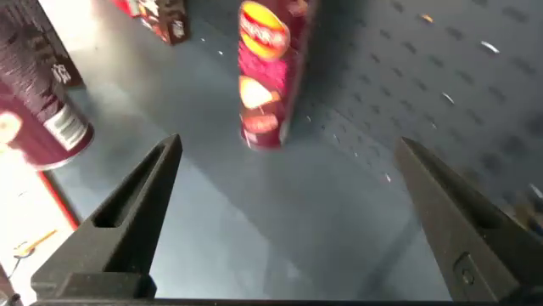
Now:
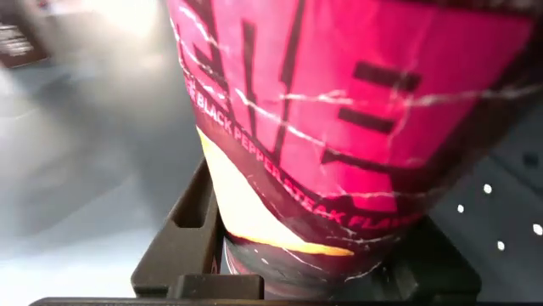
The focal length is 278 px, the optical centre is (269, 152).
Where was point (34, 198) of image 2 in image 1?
[108, 160]
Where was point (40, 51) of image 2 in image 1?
[76, 76]
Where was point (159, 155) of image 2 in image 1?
[174, 128]
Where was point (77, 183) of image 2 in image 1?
[131, 149]
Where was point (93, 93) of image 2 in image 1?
[114, 100]
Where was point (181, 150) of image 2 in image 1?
[185, 124]
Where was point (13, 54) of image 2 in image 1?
[60, 80]
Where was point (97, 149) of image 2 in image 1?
[134, 130]
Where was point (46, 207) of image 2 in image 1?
[118, 163]
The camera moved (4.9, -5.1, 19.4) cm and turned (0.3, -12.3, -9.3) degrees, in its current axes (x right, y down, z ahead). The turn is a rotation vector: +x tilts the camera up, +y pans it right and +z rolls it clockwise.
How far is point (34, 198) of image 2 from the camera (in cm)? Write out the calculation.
Same point in image 1: (108, 160)
Lens distortion: small
Corrected for the turn = (108, 160) rotated by (-0.3, 12.3, 9.3) degrees = (180, 141)
Shift in x = 180 - 34 = 146 px
Pixels from centre = 180 - 269 = -89 px
Depth = (focal length × move right - pixels from centre × move ahead) / shift = (278 × 4.9 - (-89) × 19.4) / 146 = (1362.2 - (-1726.6)) / 146 = 3088.8 / 146 = 21.2 cm
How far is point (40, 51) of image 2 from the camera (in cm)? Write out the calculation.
Same point in image 1: (76, 76)
Lens distortion: small
Corrected for the turn = (76, 76) rotated by (-0.3, 12.3, 9.3) degrees = (166, 63)
Shift in x = 166 - 40 = 126 px
Pixels from centre = 166 - 269 = -103 px
Depth = (focal length × move right - pixels from centre × move ahead) / shift = (278 × 4.9 - (-103) × 19.4) / 126 = (1362.2 - (-1998.2)) / 126 = 3360.4 / 126 = 26.7 cm
